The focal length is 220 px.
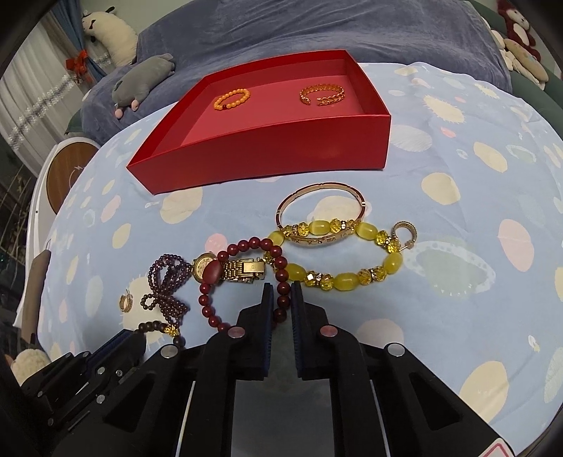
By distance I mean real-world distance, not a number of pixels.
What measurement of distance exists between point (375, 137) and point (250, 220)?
0.362 ft

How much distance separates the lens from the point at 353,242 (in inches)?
5.26

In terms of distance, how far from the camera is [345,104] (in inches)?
8.57

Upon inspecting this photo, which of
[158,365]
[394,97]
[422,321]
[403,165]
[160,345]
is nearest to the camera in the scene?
[158,365]

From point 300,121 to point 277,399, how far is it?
0.170 m

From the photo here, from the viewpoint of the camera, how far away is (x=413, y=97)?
206mm

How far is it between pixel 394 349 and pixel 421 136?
199 mm

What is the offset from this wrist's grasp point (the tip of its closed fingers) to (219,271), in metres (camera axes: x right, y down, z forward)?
(-0.042, -0.014, 0.007)

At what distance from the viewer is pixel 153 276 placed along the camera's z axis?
15.4 cm

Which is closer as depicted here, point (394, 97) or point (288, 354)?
point (288, 354)

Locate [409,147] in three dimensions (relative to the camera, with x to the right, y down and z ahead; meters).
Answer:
(0.116, -0.082, 0.163)

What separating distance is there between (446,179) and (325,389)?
176 millimetres

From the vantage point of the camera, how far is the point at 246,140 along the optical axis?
0.147 meters

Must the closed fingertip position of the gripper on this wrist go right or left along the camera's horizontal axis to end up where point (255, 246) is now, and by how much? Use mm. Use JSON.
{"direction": "left", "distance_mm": 19}

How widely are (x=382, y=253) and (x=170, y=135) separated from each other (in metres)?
0.273

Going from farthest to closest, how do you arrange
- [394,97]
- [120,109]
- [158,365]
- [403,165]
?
[120,109]
[394,97]
[403,165]
[158,365]

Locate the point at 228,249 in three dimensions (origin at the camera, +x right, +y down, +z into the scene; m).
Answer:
(-0.035, 0.008, 0.141)

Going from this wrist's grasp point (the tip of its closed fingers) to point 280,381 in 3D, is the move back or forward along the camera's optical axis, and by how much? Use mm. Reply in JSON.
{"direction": "back", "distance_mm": 27}

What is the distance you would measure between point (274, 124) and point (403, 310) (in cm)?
14.2

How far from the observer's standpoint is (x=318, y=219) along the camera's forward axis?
148 millimetres

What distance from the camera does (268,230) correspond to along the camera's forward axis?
0.502 feet

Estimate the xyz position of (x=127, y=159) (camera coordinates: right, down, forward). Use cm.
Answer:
(-28.8, -14.4, 31.0)

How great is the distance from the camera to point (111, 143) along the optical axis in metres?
0.427

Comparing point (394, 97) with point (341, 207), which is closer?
point (341, 207)

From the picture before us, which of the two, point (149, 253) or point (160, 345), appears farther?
point (149, 253)

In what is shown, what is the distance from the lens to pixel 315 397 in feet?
0.305

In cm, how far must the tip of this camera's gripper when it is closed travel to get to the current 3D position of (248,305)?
2.3
